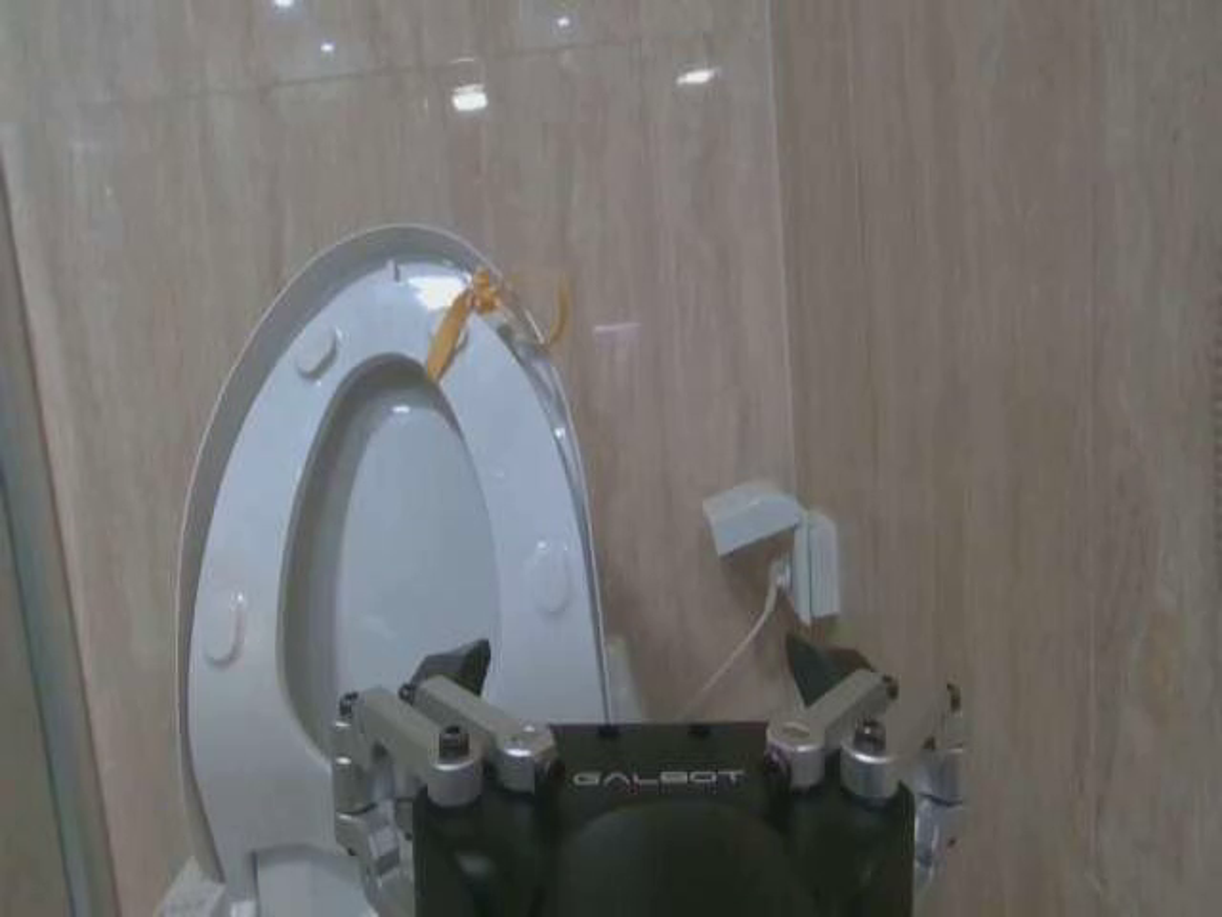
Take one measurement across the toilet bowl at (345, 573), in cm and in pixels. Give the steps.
Physical span ≈ 38.3 cm
Edge pixels: (177, 590), (590, 549)
Span in pixels = √((590 - 177)² + (590 - 549)²) = 415 px
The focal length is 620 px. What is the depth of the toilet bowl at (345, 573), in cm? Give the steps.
Distance from the camera = focal length × physical span / span in pixels = 620 × 38.3 / 415 = 57.2 cm
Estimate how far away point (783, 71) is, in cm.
87.0
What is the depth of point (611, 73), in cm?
87.2
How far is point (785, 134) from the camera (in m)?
0.87
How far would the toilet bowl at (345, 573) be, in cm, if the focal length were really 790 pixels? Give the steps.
Distance from the camera = focal length × physical span / span in pixels = 790 × 38.3 / 415 = 72.9 cm
